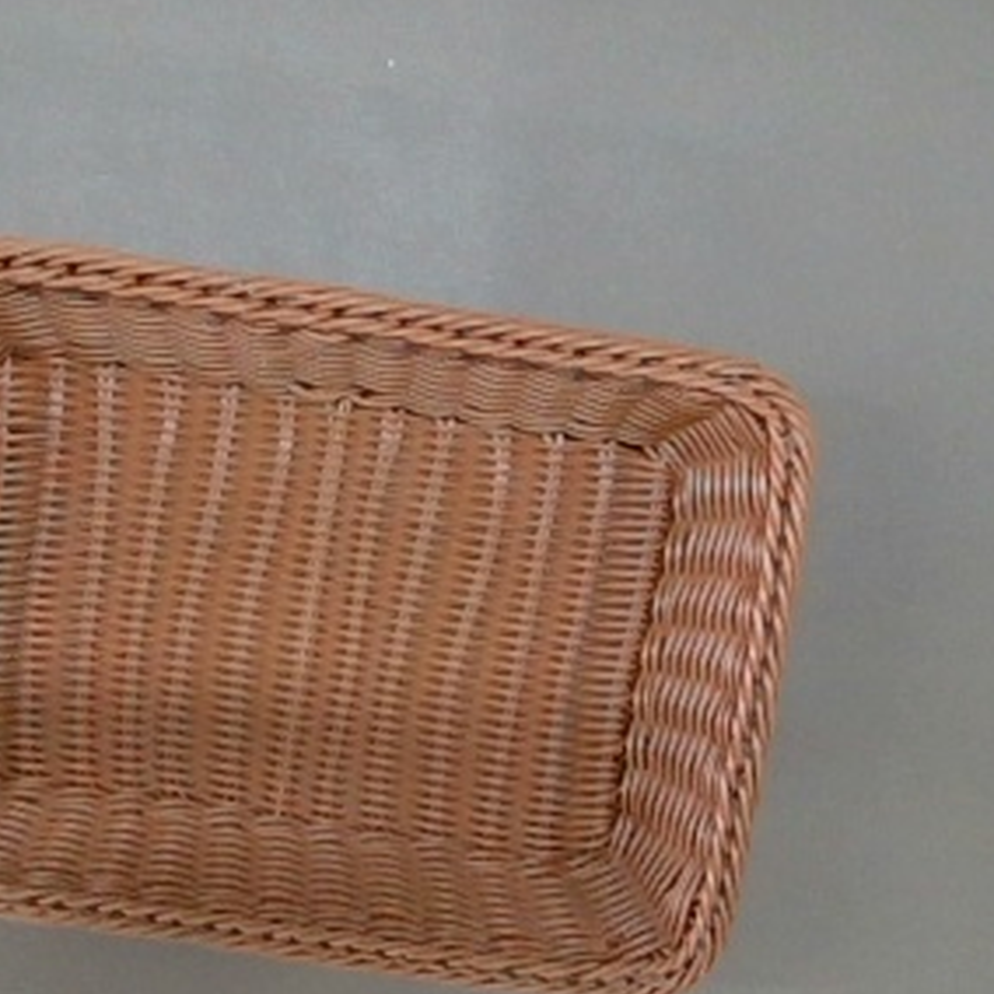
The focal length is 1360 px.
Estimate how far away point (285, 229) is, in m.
0.546
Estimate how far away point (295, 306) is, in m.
0.482
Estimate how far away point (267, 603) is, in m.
0.562
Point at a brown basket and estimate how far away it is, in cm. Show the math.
Location: (292, 621)
Edges: (255, 946), (356, 292)
Span in the image = sqrt((356 - 255)^2 + (946 - 292)^2) = 662 px
Physical span ≈ 24.8 cm
Distance from the camera = focal length * physical span / span in the image = 1360 * 24.8 / 662 = 50.9 cm
